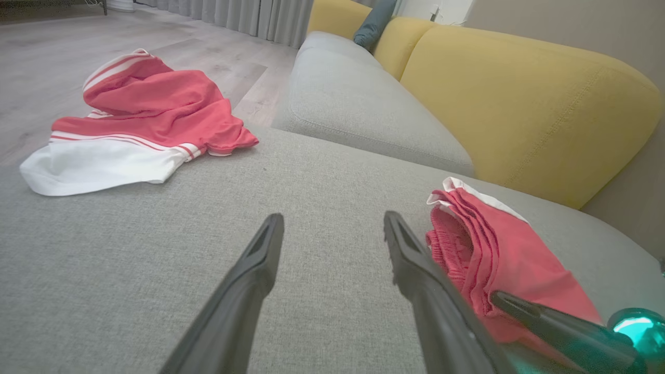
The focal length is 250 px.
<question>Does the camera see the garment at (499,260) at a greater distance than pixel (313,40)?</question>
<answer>No.</answer>
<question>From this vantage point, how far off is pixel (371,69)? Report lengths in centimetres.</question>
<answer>Seen from the camera, pixel (371,69) lies at a depth of 129.5 centimetres.</answer>
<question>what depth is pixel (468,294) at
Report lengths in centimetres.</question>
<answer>In this image, the depth of pixel (468,294) is roughly 20.5 centimetres.</answer>
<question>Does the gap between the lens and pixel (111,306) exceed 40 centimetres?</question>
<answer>No.</answer>
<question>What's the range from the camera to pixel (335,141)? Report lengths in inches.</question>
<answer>Pixel (335,141) appears at a camera distance of 23.9 inches.</answer>
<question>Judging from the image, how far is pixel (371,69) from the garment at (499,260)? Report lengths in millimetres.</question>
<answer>As the crow flies, pixel (371,69) to the garment at (499,260) is 1307 millimetres.</answer>
